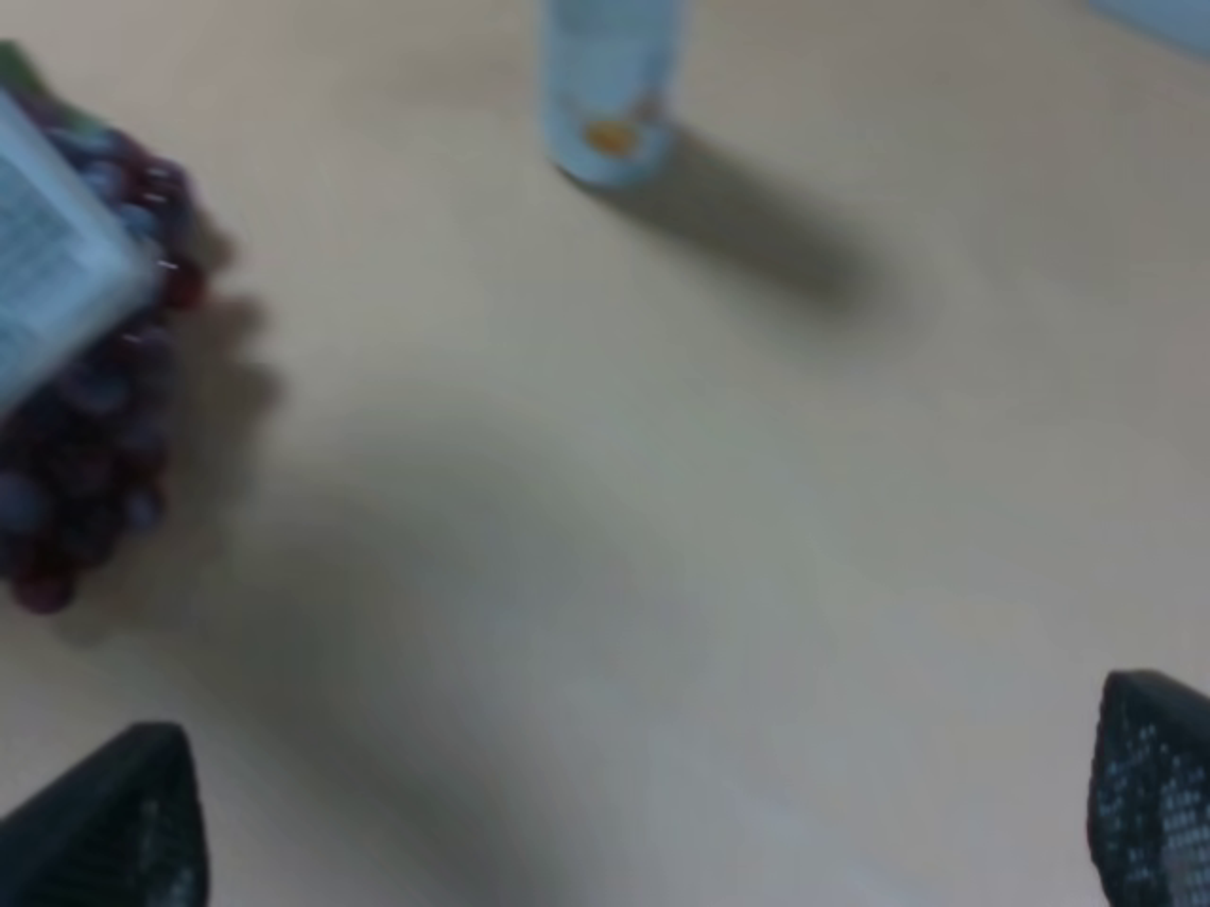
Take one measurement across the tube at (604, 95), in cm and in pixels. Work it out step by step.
Actual span ≈ 4.5 cm
Opposite edges: (541, 95), (666, 95)
Apparent span = 666 - 541 = 125 px
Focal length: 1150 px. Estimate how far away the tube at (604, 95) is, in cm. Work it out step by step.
Depth = focal length × actual span / apparent span = 1150 × 4.5 / 125 = 41.4 cm
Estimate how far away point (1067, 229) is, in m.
0.46
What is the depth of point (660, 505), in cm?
39.7
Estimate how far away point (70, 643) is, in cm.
36.1
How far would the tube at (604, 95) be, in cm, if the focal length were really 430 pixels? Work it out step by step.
Depth = focal length × actual span / apparent span = 430 × 4.5 / 125 = 15.5 cm
